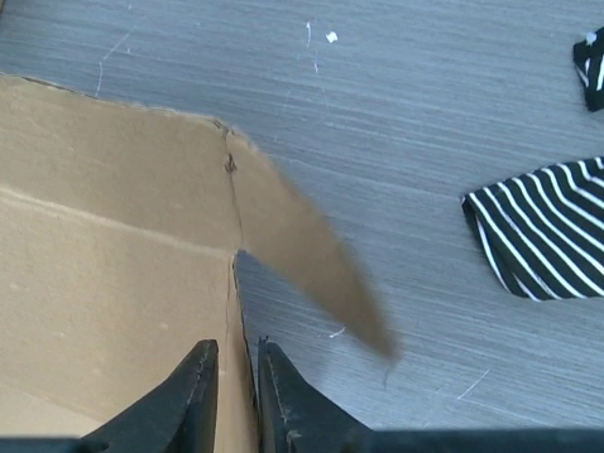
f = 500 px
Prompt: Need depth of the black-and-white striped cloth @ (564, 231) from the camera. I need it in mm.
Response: 301

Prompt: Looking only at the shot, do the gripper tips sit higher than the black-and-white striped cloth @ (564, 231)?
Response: No

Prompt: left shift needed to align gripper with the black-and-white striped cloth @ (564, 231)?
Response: No

